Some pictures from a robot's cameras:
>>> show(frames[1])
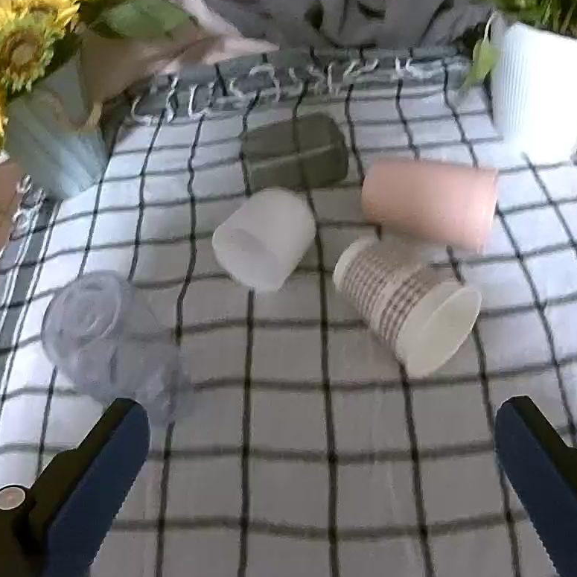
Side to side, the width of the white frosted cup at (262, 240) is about 6.4 cm.
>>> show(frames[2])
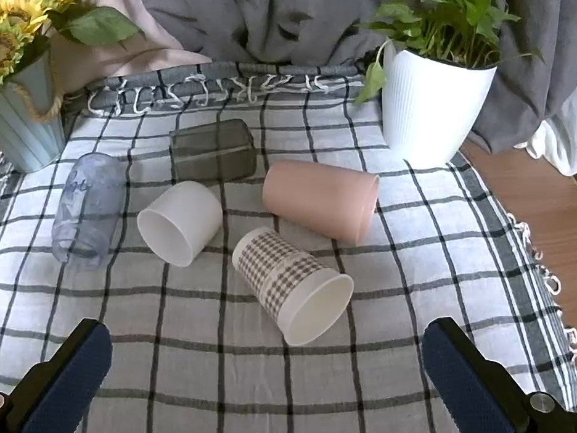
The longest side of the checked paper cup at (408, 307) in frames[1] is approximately 10.7 cm.
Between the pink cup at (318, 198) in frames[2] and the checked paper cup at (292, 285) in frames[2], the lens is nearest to the checked paper cup.
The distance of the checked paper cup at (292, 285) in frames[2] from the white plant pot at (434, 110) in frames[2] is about 26.2 cm.
